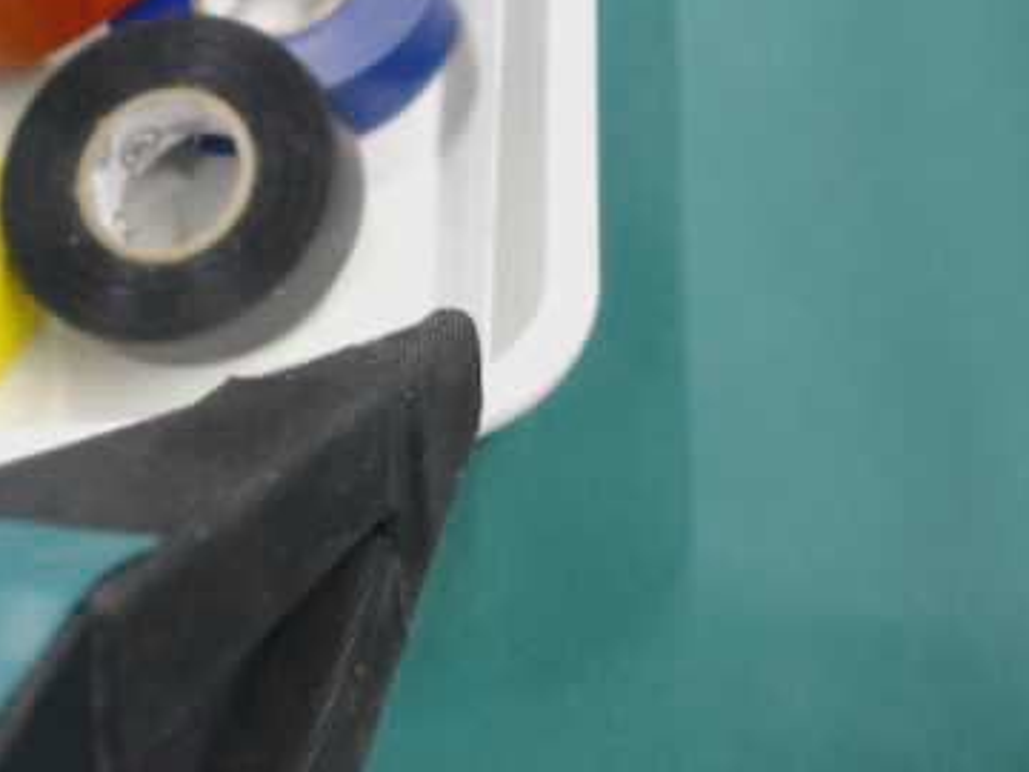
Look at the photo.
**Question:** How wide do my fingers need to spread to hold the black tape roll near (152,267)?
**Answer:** I'd say 0.069 meters.

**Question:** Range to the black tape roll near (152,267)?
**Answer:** That's 0.359 meters.

